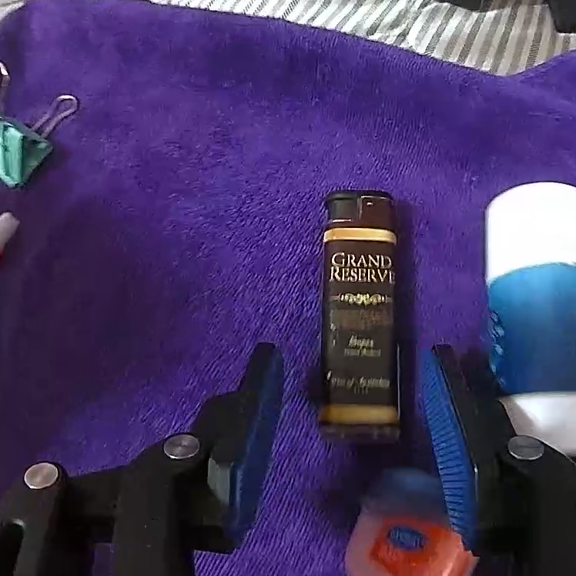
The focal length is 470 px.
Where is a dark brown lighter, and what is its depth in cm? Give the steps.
Pixel: (359, 239)
Edges: (323, 316), (394, 316)
Apparent size = 394 - 323 = 71 px
Physical size ≈ 2.1 cm
Distance from the camera = focal length × physical size / apparent size = 470 × 2.1 / 71 = 13.9 cm
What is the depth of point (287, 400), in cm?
13.4
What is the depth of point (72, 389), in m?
0.134
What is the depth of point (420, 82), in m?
0.156
